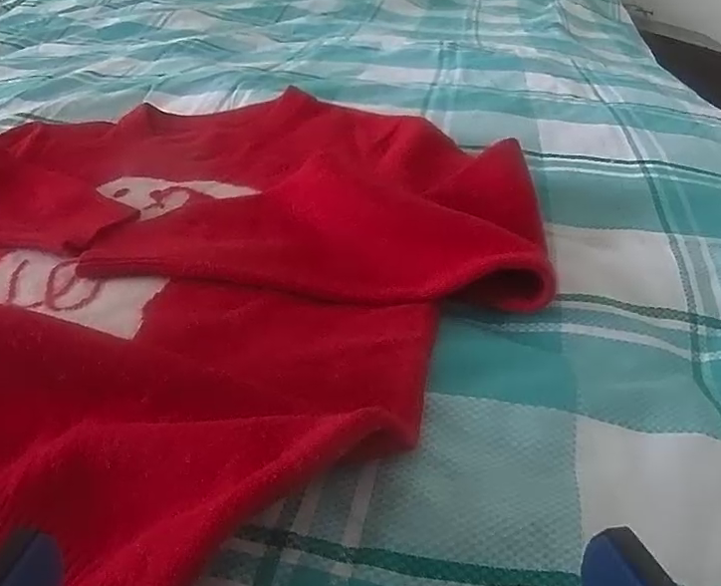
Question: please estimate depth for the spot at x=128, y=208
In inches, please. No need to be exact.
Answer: Depth: 14 in.

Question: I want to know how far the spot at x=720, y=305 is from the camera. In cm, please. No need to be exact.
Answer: Estimated at 30 cm.

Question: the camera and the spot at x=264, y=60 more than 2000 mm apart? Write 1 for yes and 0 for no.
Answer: 0

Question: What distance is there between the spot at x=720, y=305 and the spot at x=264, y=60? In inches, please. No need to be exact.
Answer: About 23 in.

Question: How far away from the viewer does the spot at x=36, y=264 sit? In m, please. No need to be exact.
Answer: Its depth is about 0.31 m.

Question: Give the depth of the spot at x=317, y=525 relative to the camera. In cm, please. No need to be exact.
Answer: Its depth is about 18 cm.

